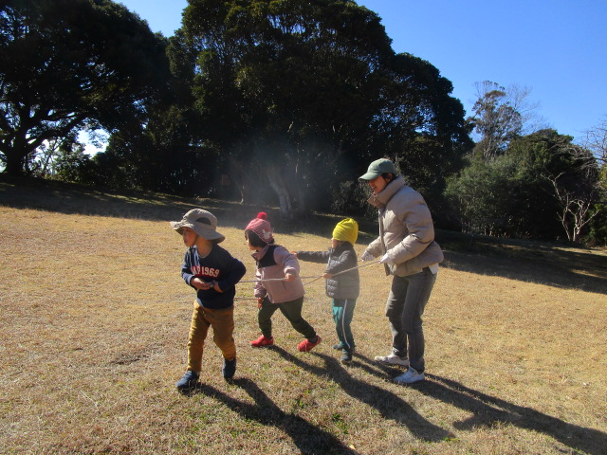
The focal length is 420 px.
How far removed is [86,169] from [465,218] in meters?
22.3

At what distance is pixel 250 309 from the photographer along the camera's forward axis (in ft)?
18.6

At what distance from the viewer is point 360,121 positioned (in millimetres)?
15320

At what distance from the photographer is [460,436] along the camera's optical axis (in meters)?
3.09

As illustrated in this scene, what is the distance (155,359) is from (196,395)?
810 mm

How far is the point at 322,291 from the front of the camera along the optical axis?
7.36m

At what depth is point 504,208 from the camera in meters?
17.1

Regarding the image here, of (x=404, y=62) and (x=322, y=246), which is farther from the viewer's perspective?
(x=404, y=62)

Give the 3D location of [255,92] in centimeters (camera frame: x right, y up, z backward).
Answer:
(-170, 480, -1482)

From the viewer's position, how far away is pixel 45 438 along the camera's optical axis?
2.61m

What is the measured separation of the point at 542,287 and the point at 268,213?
11989mm

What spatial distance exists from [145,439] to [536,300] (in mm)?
8418

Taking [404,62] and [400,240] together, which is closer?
[400,240]

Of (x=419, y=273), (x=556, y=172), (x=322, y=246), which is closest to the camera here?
(x=419, y=273)

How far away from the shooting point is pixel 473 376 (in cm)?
419

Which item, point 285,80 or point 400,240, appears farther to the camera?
point 285,80

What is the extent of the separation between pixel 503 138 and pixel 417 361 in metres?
37.9

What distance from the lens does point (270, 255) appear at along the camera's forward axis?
4035mm

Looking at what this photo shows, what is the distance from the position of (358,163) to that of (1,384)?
57.5 feet

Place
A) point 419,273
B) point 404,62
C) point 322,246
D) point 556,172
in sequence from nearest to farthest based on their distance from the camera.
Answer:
point 419,273 < point 322,246 < point 404,62 < point 556,172

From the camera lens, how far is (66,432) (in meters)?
2.68

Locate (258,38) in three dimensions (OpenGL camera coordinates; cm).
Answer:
(-165, 694, -1530)

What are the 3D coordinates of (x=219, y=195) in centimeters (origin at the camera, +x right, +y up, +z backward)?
(-565, 214, -2809)
